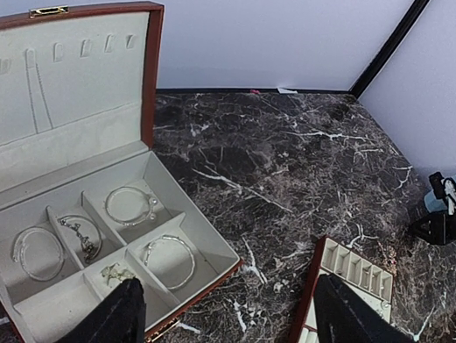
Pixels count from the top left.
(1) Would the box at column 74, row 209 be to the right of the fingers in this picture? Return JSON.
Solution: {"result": false}
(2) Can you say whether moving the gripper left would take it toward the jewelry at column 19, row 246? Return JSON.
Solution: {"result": true}
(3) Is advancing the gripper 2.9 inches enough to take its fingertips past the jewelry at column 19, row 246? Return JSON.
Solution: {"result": false}
